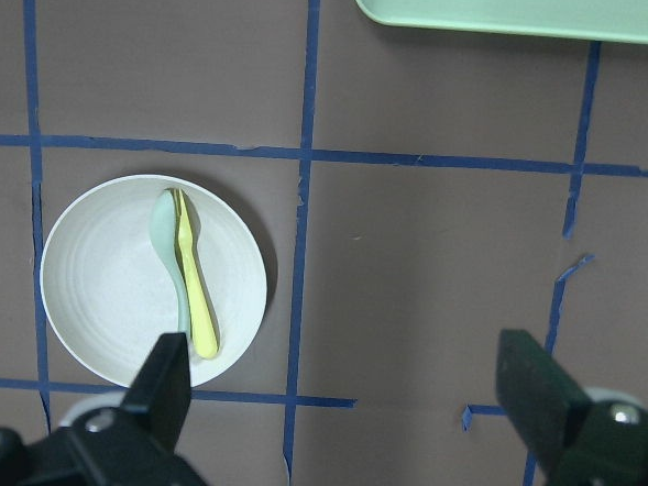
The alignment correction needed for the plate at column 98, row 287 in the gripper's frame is 211 mm left and 89 mm down.
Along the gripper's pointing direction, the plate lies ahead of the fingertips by 304 mm.
